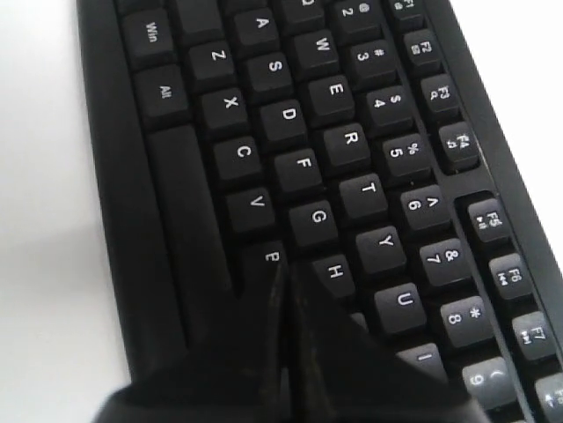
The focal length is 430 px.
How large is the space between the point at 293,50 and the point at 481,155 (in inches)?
3.02

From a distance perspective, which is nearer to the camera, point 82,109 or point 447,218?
point 447,218

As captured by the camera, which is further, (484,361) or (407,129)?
(407,129)

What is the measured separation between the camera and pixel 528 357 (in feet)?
0.440

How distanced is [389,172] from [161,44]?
9.3 centimetres

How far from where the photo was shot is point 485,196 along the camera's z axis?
0.149m

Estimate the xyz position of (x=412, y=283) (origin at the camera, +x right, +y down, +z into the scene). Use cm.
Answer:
(4.2, 2.9, 14.0)

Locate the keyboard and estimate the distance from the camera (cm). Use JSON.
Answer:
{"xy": [290, 132], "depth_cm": 15.0}

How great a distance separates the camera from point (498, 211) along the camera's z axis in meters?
0.146

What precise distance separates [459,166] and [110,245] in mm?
123

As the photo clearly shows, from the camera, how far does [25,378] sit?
14.9cm

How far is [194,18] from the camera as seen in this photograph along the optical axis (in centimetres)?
16.0

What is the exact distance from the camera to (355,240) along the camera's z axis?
14.2 cm

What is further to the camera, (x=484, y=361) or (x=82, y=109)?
(x=82, y=109)

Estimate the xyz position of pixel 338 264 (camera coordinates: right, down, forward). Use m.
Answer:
(0.019, 0.023, 0.140)

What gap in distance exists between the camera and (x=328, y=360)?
6.7 centimetres

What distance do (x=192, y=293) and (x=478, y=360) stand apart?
0.092 meters

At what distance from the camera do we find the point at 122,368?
15.1 centimetres
